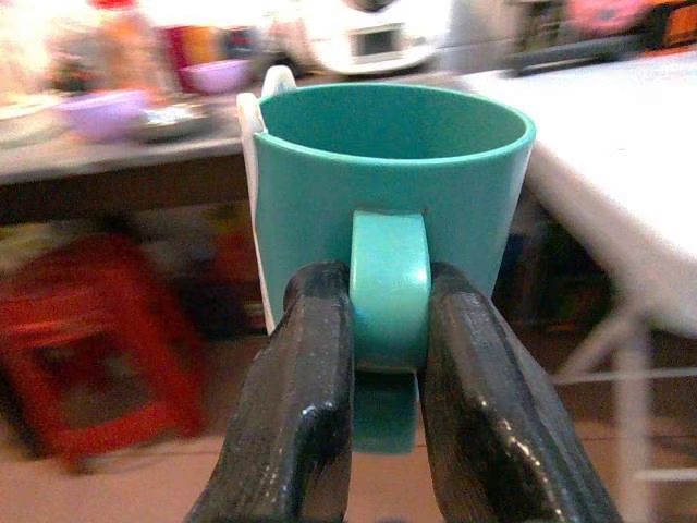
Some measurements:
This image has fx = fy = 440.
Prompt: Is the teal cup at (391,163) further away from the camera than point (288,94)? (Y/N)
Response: N

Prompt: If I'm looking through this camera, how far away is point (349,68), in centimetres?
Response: 88.8 cm

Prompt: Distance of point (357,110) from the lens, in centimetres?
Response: 15.3 cm

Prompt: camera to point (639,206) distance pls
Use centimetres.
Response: 25.9 cm

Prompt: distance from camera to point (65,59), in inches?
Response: 42.8 in

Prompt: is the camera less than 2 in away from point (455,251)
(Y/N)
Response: N

